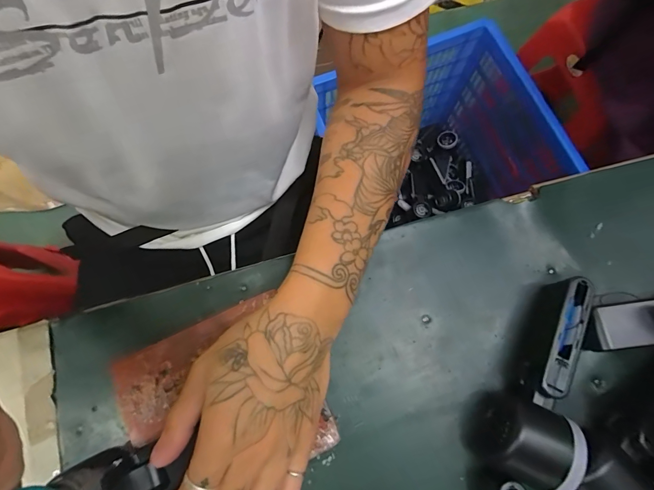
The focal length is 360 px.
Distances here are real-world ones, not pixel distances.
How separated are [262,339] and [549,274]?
28.5 centimetres

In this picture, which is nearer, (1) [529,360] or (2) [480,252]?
(1) [529,360]

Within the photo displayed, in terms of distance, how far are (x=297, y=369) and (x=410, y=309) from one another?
152 millimetres

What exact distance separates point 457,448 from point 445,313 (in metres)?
0.119

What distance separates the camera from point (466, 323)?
1.159 ft

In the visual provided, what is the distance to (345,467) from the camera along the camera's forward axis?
0.305 metres

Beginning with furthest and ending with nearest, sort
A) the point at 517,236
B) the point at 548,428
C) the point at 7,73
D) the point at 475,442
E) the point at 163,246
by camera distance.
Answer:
the point at 163,246, the point at 517,236, the point at 475,442, the point at 548,428, the point at 7,73

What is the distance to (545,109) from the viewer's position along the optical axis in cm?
76.9

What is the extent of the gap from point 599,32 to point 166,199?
2.845 feet

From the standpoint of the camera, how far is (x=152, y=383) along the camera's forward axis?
0.283 m

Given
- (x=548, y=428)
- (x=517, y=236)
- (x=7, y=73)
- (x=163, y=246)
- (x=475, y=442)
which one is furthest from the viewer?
(x=163, y=246)

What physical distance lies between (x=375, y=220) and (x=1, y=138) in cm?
27.4

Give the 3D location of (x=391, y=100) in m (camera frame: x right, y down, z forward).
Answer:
(0.057, -0.126, 0.311)

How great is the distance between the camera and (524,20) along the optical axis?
1447mm

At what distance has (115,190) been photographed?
1.109 feet

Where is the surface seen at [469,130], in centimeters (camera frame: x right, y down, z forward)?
(41.4, -33.3, 103.6)

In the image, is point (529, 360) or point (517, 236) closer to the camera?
point (529, 360)

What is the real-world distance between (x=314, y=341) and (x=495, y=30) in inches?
33.37

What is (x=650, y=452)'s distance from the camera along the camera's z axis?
0.264 metres

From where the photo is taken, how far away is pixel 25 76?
0.674 feet

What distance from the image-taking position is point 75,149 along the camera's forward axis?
0.884ft

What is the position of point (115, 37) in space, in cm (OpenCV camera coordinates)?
(-12.0, -11.7, 20.1)

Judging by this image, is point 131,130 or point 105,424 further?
point 105,424
